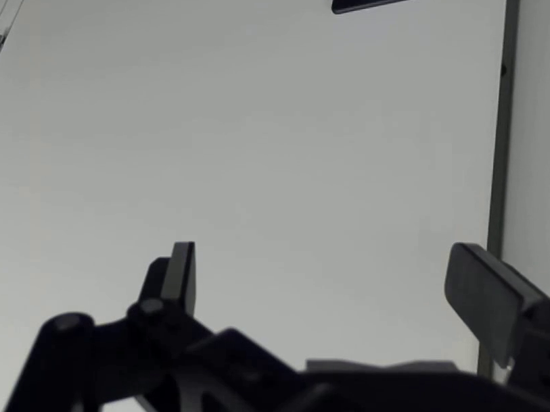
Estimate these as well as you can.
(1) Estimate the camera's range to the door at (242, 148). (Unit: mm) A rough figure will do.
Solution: 381 millimetres
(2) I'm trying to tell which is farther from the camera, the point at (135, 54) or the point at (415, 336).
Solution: The point at (135, 54)
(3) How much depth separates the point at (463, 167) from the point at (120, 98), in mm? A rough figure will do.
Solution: 168 millimetres
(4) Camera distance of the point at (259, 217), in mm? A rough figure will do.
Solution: 352 millimetres
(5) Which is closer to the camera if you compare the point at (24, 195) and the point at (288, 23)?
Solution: The point at (288, 23)
